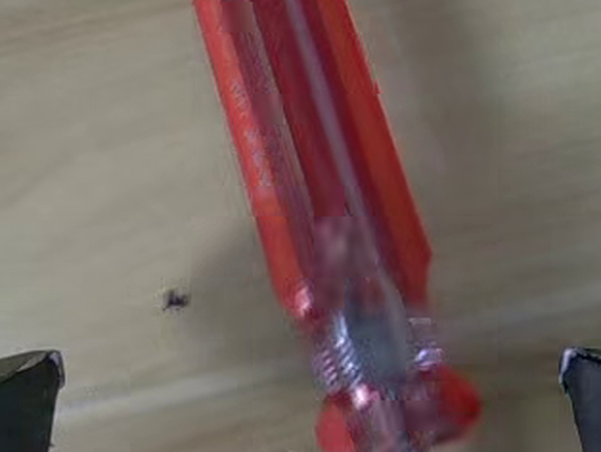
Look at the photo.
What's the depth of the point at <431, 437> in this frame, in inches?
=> ~4.0 in.
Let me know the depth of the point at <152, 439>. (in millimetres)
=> ~124 mm.
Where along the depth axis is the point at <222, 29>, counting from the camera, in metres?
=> ~0.125 m.
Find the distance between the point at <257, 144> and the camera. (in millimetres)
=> ~119 mm.
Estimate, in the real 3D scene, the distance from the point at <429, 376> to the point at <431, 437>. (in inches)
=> ~0.3 in.
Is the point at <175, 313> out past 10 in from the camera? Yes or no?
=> No.
